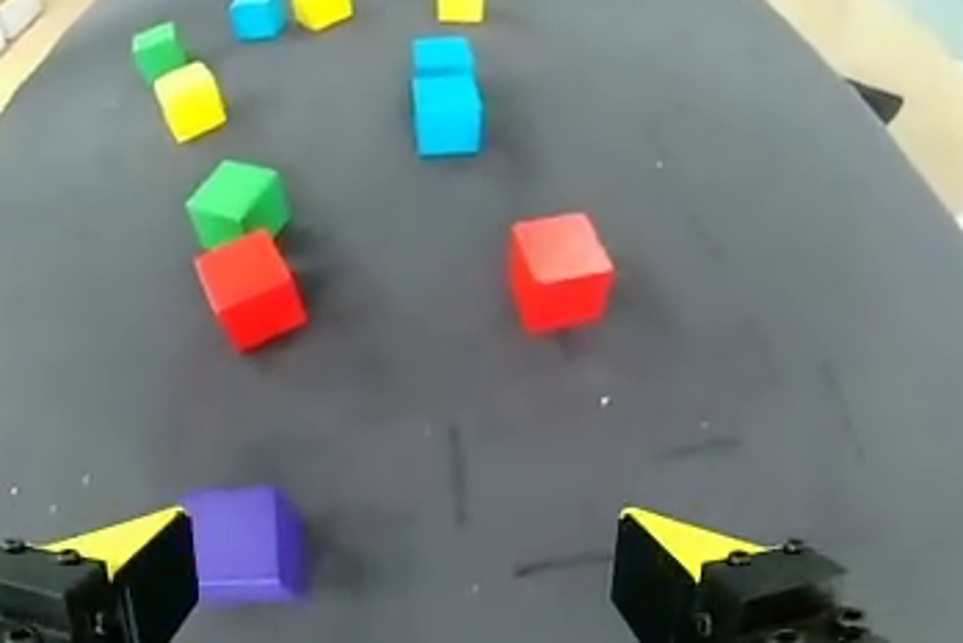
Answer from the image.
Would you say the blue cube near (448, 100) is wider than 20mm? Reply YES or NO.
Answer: YES
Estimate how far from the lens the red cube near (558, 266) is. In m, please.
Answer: 0.202m
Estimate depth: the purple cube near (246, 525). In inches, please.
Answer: 5.9in
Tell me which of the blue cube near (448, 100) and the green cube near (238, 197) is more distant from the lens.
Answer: The blue cube
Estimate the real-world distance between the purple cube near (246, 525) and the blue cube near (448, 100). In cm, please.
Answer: 20.8cm
